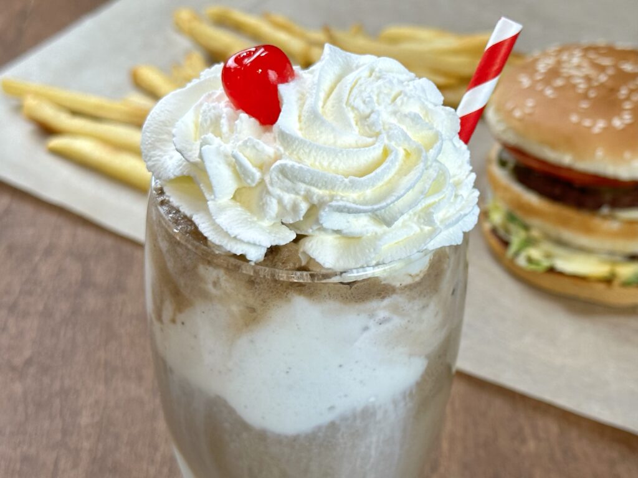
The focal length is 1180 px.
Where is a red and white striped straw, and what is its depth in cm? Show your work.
Pixel: (486, 75)
Edge pixels: (460, 137), (511, 20)
Span in pixels = sqrt((511 - 460)**2 + (137 - 20)**2) = 128 px
Actual span ~ 3.4 cm
Depth = focal length * actual span / span in pixels = 1180 * 3.4 / 128 = 31.3 cm
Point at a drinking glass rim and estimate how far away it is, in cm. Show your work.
Pixel: (258, 268)
Edge pixels: (149, 202), (465, 238)
Span in pixels = sqrt((465 - 149)**2 + (238 - 202)**2) = 318 px
Actual span ~ 7.3 cm
Depth = focal length * actual span / span in pixels = 1180 * 7.3 / 318 = 27.1 cm
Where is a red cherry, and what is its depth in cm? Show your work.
Pixel: (257, 81)
Edge pixels: (255, 117), (260, 45)
Span in pixels = sqrt((260 - 255)**2 + (117 - 45)**2) = 72 px
Actual span ~ 1.8 cm
Depth = focal length * actual span / span in pixels = 1180 * 1.8 / 72 = 29.5 cm
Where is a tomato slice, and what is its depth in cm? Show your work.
Pixel: (567, 172)
Edge pixels: (503, 147), (637, 185)
Span in pixels = sqrt((637 - 503)**2 + (185 - 147)**2) = 139 px
Actual span ~ 6.2 cm
Depth = focal length * actual span / span in pixels = 1180 * 6.2 / 139 = 52.6 cm
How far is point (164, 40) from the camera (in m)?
0.655
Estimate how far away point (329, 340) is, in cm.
27.4
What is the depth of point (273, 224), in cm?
27.2
